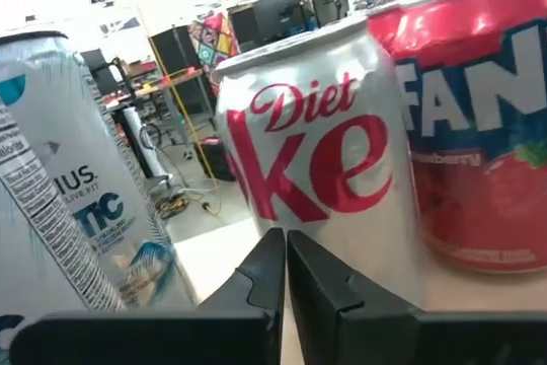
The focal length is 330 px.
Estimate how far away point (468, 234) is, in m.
0.141
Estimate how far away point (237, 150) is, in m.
0.108
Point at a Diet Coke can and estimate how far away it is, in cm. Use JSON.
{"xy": [309, 118], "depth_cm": 9.5}
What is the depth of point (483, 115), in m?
0.115
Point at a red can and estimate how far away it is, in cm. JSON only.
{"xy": [482, 52], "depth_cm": 10.7}
